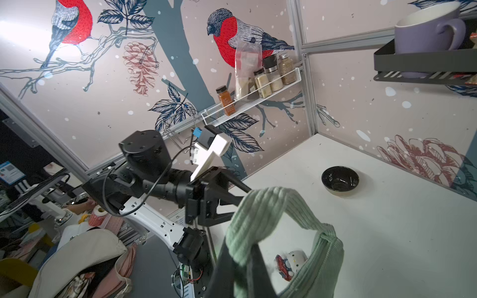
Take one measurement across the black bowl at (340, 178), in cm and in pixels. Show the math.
True size: about 8.7 cm
Edges: (340, 166), (340, 191)
Size in pixels = 191 - 166 = 25 px
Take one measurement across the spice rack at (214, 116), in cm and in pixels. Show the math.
True size: about 45.1 cm
Edges: (204, 121), (300, 73)
Size in pixels = sqrt((300 - 204)^2 + (121 - 73)^2) = 107 px
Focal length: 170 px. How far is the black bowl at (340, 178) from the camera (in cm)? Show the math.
Depth = focal length * true size / size in pixels = 170 * 8.7 / 25 = 59.2 cm
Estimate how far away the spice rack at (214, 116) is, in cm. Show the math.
Depth = focal length * true size / size in pixels = 170 * 45.1 / 107 = 71.7 cm
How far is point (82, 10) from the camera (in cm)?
50.6
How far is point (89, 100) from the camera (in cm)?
58.8
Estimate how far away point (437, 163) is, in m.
0.530
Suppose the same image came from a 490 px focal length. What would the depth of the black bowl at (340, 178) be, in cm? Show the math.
Depth = focal length * true size / size in pixels = 490 * 8.7 / 25 = 170.5 cm
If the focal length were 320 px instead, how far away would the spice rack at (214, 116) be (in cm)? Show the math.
Depth = focal length * true size / size in pixels = 320 * 45.1 / 107 = 134.9 cm
